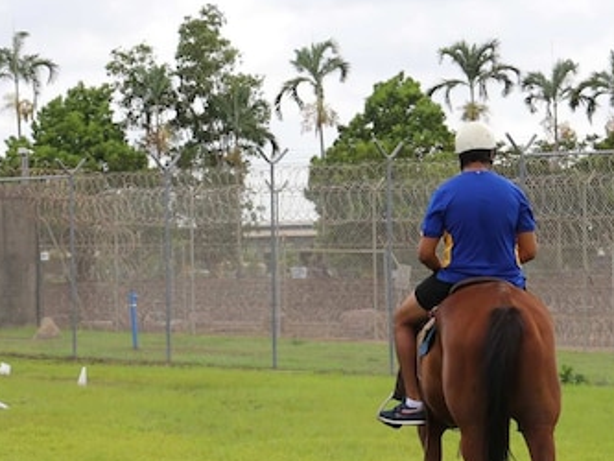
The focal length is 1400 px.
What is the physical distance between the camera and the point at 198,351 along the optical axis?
22.6 m

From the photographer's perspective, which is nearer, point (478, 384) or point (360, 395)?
point (478, 384)

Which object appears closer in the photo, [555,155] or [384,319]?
[555,155]

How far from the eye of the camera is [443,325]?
6897 mm

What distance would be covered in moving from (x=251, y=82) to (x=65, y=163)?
1082 cm

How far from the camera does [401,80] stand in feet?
153

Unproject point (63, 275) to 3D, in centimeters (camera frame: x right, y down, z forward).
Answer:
(-472, 87, 2694)

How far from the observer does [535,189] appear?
2038 centimetres

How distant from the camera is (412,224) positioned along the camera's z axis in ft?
69.3

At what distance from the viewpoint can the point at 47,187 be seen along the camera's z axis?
26.4 metres

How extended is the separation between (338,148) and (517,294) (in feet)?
128

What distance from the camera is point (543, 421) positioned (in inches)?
263

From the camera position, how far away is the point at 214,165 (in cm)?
5350

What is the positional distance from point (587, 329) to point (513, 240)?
45.4 ft

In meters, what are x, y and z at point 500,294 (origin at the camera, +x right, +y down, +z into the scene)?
(0.92, 0.31, 6.76)

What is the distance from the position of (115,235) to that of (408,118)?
23703 millimetres

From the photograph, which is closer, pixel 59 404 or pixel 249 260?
pixel 59 404

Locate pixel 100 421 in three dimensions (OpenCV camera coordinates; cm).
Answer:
(-206, 191, 1384)

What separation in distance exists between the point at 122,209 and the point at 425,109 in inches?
960

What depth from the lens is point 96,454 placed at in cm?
1143

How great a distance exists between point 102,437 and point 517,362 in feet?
21.8

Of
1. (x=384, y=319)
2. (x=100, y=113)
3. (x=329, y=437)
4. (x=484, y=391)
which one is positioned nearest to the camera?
(x=484, y=391)

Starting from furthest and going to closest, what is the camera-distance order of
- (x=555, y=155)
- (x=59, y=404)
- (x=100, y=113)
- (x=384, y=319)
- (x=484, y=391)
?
(x=100, y=113), (x=384, y=319), (x=555, y=155), (x=59, y=404), (x=484, y=391)
